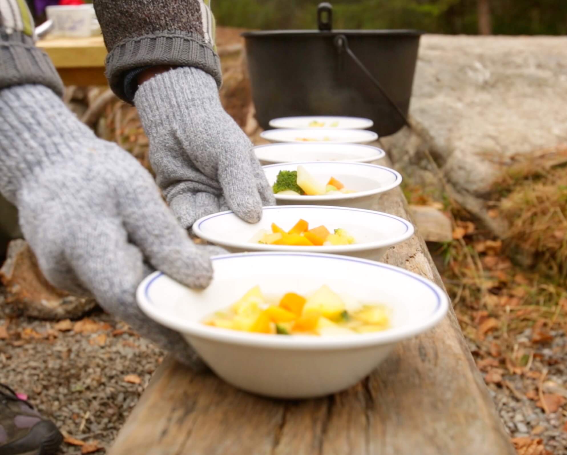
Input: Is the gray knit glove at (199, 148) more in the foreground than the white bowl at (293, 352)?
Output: no
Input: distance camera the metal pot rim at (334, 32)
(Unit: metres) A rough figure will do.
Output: It's 1.36 metres away.
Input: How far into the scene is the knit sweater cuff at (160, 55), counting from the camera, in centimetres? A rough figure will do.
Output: It's about 85 centimetres away.
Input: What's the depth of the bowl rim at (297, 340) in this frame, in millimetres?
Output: Approximately 544 millimetres.
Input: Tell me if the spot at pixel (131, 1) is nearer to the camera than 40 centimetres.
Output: no
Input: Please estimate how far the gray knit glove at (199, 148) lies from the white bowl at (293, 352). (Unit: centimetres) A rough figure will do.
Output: 31 centimetres
